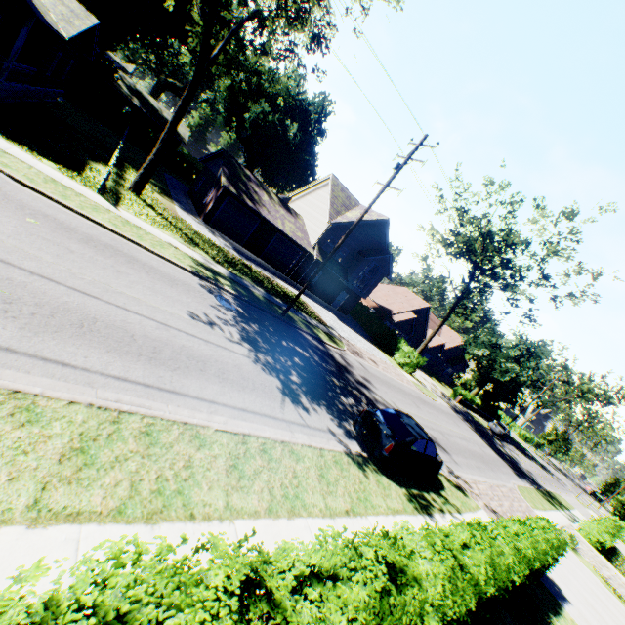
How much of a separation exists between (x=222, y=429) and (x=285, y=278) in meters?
24.4

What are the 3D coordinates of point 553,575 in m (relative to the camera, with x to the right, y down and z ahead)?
(10.18, 11.13, 13.21)

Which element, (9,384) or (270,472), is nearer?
(9,384)

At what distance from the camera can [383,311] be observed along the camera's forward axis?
42531mm

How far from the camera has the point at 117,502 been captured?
423 cm

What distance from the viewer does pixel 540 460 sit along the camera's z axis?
5544cm

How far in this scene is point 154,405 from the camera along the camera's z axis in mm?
6227

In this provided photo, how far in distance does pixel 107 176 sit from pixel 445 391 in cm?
4503

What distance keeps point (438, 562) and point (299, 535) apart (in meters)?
2.43

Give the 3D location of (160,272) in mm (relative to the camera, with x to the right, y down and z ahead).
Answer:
(-5676, -1478, 11680)

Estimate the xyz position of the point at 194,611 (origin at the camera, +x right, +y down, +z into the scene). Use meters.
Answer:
(-0.90, 2.28, 2.38)

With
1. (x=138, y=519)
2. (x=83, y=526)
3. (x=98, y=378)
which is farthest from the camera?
(x=98, y=378)

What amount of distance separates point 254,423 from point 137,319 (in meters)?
4.09

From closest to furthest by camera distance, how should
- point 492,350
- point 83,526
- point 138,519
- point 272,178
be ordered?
1. point 83,526
2. point 138,519
3. point 492,350
4. point 272,178

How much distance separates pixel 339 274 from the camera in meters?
33.2

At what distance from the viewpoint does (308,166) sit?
61219 millimetres

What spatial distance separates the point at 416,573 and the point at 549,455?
319 ft

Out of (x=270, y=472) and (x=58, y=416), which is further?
(x=270, y=472)

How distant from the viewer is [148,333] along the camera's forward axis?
8.05 metres

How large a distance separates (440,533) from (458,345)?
171 feet

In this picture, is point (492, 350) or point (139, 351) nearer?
point (139, 351)

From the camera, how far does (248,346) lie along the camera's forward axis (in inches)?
455

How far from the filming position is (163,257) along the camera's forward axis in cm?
1303
